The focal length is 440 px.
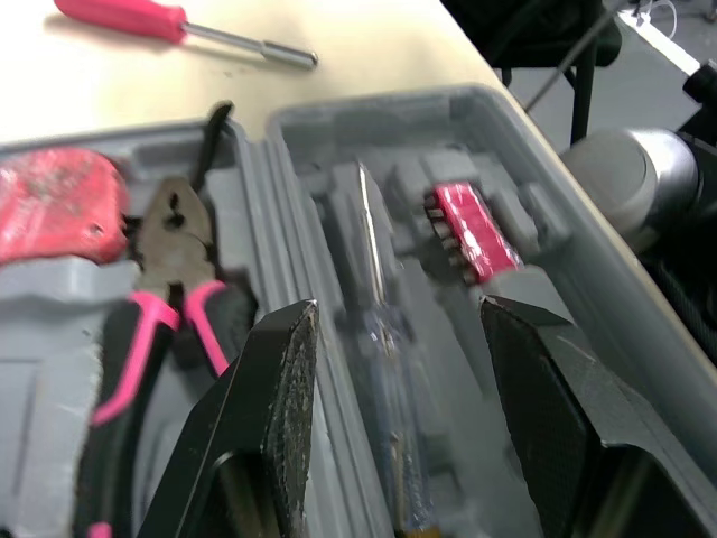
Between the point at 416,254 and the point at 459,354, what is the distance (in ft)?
0.138

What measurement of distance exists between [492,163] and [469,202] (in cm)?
3.8

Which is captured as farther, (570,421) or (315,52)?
(315,52)

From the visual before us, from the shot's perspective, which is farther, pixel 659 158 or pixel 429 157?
pixel 659 158

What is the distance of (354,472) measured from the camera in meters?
0.119

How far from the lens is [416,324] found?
153mm

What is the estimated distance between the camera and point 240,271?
6.04 inches

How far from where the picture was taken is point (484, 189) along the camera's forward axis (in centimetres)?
19.0

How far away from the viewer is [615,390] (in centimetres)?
6.2

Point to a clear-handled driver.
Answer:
(376,337)

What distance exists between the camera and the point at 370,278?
0.158 meters

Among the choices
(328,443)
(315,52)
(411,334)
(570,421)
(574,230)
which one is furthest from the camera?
(315,52)

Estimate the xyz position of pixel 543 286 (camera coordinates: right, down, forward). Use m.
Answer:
(0.063, 0.005, 0.154)

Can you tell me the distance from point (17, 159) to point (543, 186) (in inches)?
8.49

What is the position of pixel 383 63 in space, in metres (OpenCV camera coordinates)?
(0.012, -0.123, 0.258)

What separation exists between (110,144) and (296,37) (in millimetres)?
139

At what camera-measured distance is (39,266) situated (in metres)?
0.150

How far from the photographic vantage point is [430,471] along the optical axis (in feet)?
0.416
